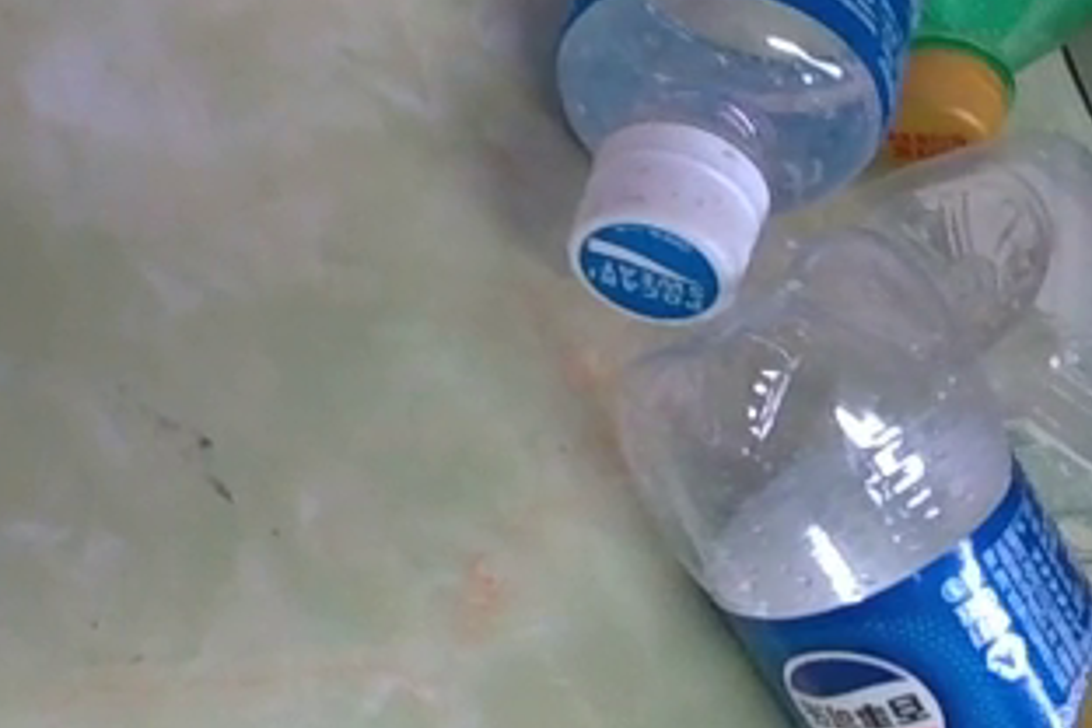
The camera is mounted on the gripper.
Is a left pan the correct fix for the Pocari bottle at x=733, y=47 being off-centre? Answer: No.
Would the gripper need to open wider for the white cap at x=670, y=215 than for the Pocari bottle at x=733, y=47? Answer: No.
Which of the white cap at x=670, y=215 or the Pocari bottle at x=733, y=47 has the larger y coordinate if y increases downward in the image? Answer: The white cap.
If a gripper carried one of them right in front of its camera, which would leave less of the scene visible, the Pocari bottle at x=733, y=47 or the white cap at x=670, y=215? Answer: The Pocari bottle.
If this photo were turned upside down, which would then appear higher in it: the Pocari bottle at x=733, y=47 or the white cap at x=670, y=215? Answer: The white cap.
If this photo were rotated a quarter turn anticlockwise, which part would the Pocari bottle at x=733, y=47 end up in, top or bottom? Answer: Top.
